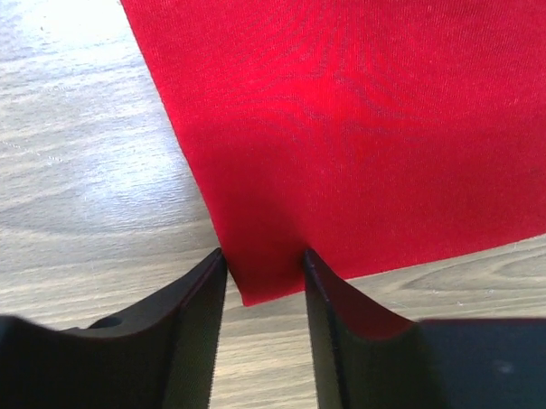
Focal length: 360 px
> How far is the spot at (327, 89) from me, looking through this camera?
4.6 inches
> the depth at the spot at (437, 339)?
1.3 inches
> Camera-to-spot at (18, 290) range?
6.1 inches
